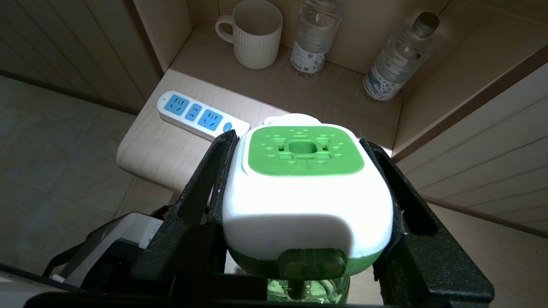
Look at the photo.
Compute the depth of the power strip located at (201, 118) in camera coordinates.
484 millimetres

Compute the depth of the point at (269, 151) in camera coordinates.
89 millimetres

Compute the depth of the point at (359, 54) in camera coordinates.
553 millimetres

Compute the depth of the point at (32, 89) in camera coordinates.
1322 millimetres

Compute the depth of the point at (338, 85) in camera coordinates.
581 millimetres

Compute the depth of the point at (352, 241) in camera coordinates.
73 millimetres

